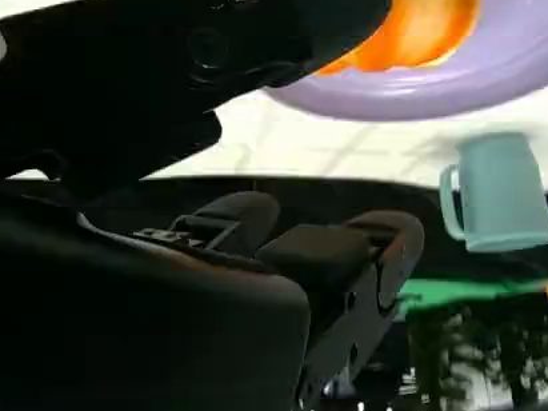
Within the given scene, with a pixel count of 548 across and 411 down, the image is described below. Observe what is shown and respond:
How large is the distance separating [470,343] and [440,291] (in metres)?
2.923

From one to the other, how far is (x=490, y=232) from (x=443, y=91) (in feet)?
0.584

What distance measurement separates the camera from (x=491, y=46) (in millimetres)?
298

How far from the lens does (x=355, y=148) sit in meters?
0.500

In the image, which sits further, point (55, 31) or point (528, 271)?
point (528, 271)

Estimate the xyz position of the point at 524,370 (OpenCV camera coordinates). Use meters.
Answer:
(1.737, 1.147, 3.554)

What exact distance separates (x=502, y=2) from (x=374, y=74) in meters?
0.095

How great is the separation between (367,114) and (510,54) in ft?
0.333

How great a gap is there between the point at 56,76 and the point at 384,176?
22.39 inches

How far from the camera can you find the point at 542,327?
11.365 ft

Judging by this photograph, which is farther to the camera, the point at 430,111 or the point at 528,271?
the point at 528,271

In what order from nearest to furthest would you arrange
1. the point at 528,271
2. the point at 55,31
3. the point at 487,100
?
1. the point at 55,31
2. the point at 487,100
3. the point at 528,271

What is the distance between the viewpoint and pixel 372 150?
0.507 metres

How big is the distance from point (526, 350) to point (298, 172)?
356.4 cm

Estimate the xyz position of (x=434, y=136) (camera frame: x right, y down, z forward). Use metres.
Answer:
(0.149, -0.064, 0.475)

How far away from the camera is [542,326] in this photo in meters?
3.463

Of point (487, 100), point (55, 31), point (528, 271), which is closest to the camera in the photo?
point (55, 31)

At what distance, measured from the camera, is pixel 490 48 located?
0.301m

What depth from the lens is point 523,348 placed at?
3.526 m

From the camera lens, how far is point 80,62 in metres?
0.073

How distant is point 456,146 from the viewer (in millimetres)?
505

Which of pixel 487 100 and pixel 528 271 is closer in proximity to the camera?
pixel 487 100

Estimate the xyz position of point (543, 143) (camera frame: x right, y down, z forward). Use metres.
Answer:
(0.275, -0.063, 0.508)
